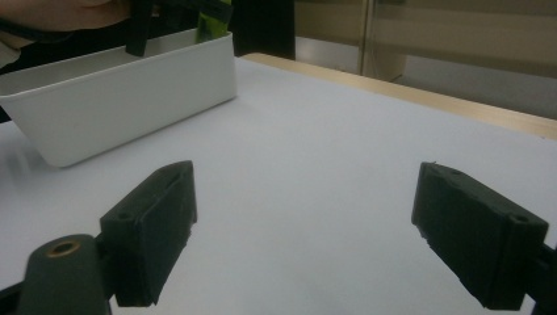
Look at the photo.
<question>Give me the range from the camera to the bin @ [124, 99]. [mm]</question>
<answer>The camera is 339 mm from the bin @ [124, 99].</answer>
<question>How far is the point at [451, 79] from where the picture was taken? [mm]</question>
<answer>It's 2117 mm away.</answer>
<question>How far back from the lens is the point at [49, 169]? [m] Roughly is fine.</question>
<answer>0.33 m or so.</answer>
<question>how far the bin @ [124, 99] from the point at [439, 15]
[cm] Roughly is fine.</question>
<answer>158 cm</answer>
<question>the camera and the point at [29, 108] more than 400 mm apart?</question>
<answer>No</answer>
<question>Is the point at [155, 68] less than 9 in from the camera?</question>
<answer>No</answer>
